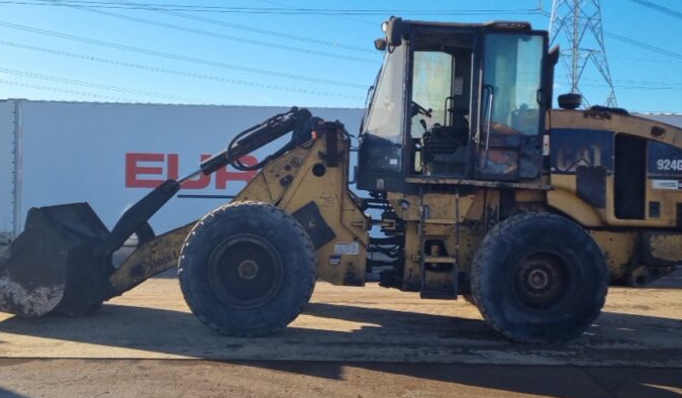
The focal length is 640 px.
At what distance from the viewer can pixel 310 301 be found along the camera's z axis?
7.98 metres

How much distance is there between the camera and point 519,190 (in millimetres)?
6313

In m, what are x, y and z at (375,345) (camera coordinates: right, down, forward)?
(0.31, 1.34, 5.84)

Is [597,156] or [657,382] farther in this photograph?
[597,156]

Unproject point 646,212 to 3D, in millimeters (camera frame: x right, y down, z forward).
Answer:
(3050, 136, 6358)

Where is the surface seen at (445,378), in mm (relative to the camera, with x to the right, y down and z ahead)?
(808, 1391, 4967)

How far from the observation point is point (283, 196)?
6491 millimetres

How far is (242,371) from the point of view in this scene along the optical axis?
16.6 ft

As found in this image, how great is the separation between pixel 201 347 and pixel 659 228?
15.0ft

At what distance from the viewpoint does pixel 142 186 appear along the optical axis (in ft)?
44.0

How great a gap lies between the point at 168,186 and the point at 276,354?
2471mm

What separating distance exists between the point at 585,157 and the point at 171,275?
23.2 feet

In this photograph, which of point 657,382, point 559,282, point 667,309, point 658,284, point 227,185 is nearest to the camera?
point 657,382

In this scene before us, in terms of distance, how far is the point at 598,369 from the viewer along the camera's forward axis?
5251 millimetres

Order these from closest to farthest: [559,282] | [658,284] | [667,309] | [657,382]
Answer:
[657,382]
[559,282]
[667,309]
[658,284]

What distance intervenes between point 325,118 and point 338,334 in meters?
7.90

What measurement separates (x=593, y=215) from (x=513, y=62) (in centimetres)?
172

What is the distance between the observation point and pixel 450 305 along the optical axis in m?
7.73

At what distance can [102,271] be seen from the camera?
6.63 m

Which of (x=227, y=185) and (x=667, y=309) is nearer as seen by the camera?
(x=667, y=309)

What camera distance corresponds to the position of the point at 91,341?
5.84 metres

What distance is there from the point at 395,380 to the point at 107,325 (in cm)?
315

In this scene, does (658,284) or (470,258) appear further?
(658,284)
